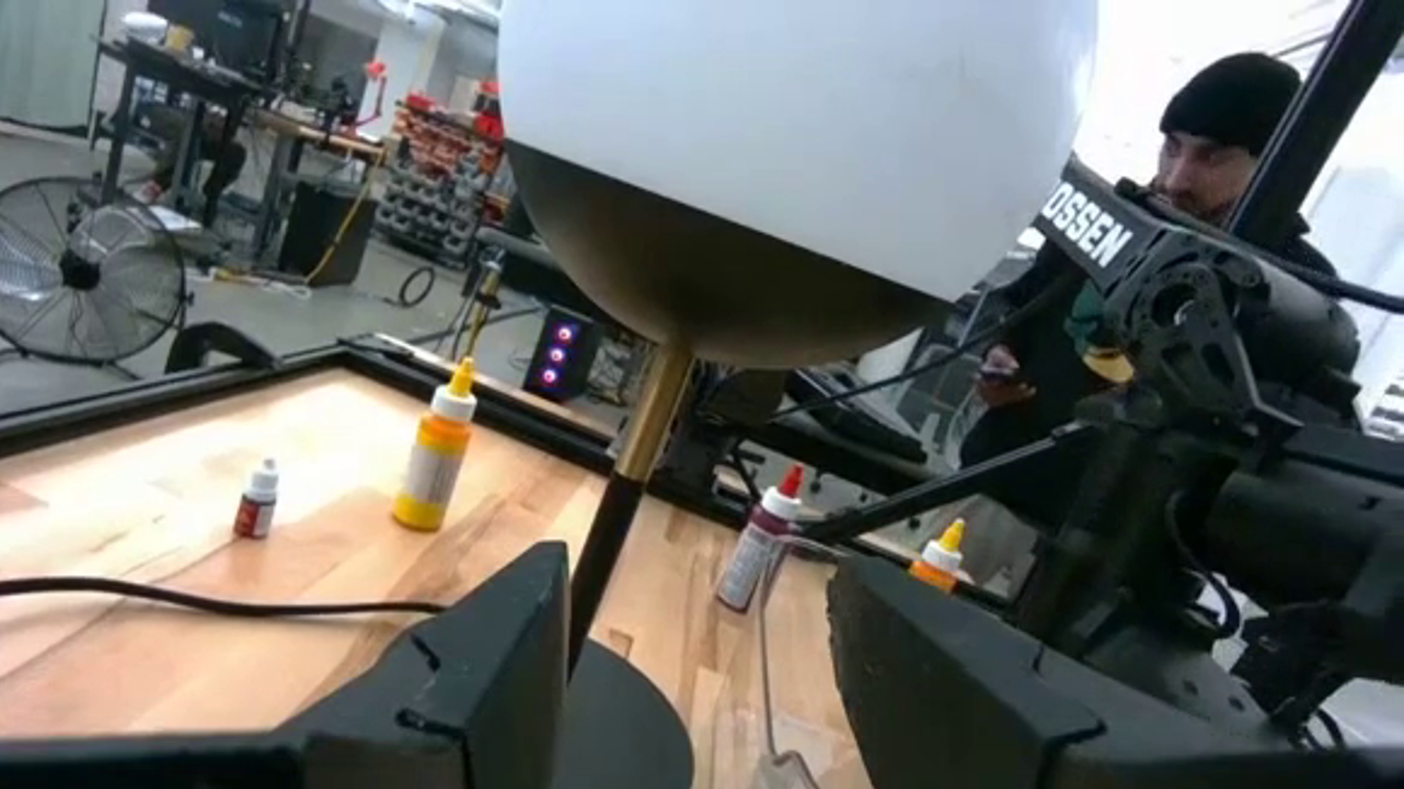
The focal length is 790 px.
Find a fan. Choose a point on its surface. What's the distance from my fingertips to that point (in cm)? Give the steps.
Where the fingertips would meet: at (708, 579), depth ≈ 11.0 cm
Fan: at (66, 267), depth ≈ 205.4 cm
Ahead = object depth - fingertip depth = 205.4 - 11.0 = 194.4 cm
Right of the fingertips ≈ -151.9 cm
Down from the fingertips ≈ -48.2 cm
Distance = √(ahead² + right² + down²) = √(194.4² + (-151.9)² + (-48.2)²) = 251.4 cm
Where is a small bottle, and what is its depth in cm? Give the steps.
Position in the image: (444, 434)
Opposite edges: (414, 528), (467, 360)
Size in the image = √((467 - 414)² + (528 - 360)²) = 176 px
True size ≈ 13.0 cm
Distance from the camera = focal length · true size / size in the image = 790 · 13.0 / 176 = 58.4 cm
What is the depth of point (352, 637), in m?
0.429
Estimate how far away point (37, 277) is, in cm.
203.0
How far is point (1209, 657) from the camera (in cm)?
28.7
